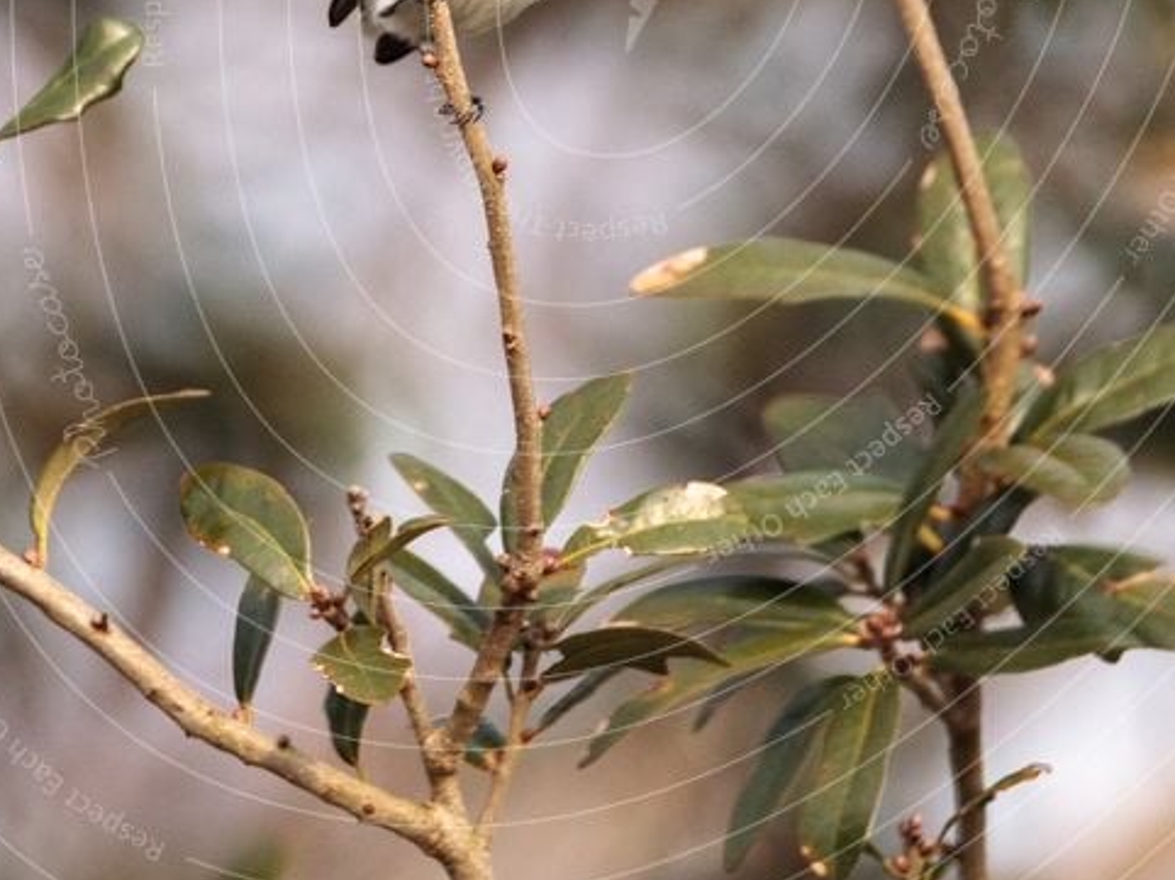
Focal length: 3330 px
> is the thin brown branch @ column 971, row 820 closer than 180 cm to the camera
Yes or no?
Yes.
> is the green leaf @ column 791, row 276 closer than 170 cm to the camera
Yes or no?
Yes.
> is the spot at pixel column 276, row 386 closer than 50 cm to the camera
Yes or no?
No.
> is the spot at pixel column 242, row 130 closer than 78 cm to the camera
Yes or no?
No.
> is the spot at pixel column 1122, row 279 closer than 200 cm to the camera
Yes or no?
Yes.
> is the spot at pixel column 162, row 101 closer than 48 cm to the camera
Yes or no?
No.
